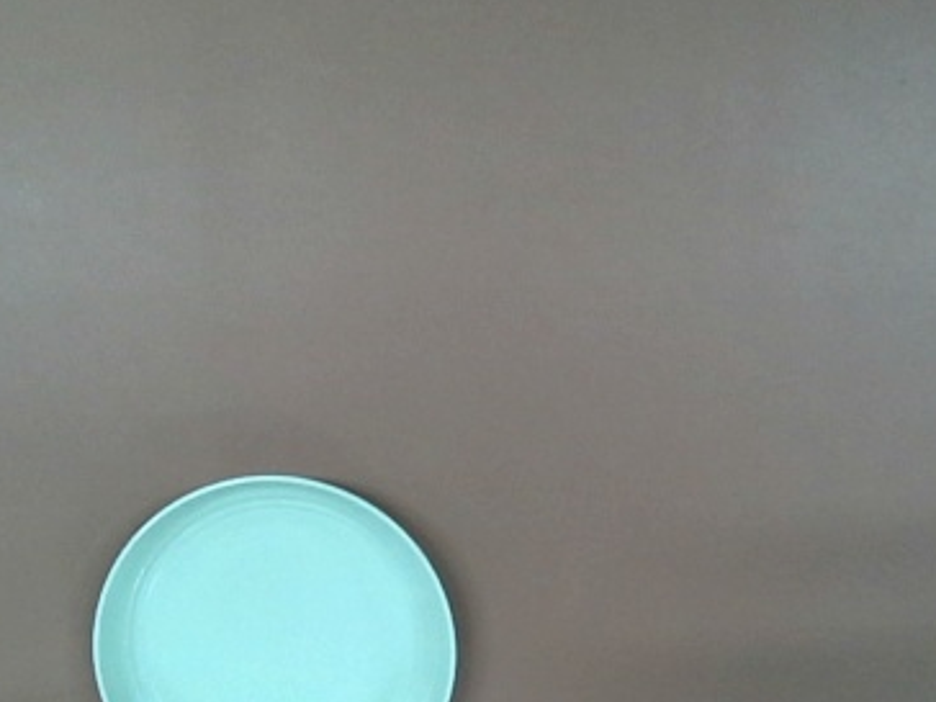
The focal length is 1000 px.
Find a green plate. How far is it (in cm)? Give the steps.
Pixel: (276, 646)
Endpoints: (93, 650), (456, 650)
Size in pixels = 456 − 93 = 363 px
Physical size ≈ 20.0 cm
Distance from the camera = focal length × physical size / size in pixels = 1000 × 20.0 / 363 = 55.1 cm
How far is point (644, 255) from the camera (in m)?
0.536
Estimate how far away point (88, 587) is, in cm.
56.7
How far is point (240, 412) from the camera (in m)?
0.551
